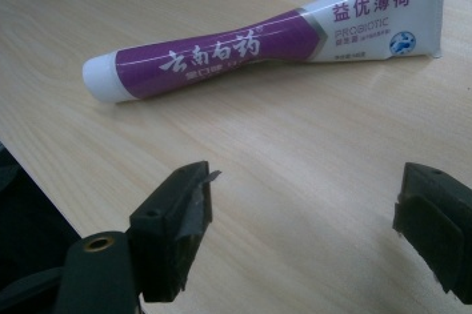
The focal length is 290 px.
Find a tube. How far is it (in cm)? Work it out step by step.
Position in the image: (263, 44)
Opposite edges: (83, 70), (441, 19)
Apparent size = √((441 - 83)² + (70 - 19)²) = 362 px
Real size ≈ 19.2 cm
Distance from the camera = focal length · real size / apparent size = 290 · 19.2 / 362 = 15.4 cm
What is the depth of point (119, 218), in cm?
14.6
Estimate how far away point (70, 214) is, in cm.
15.2
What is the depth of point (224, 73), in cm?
18.1
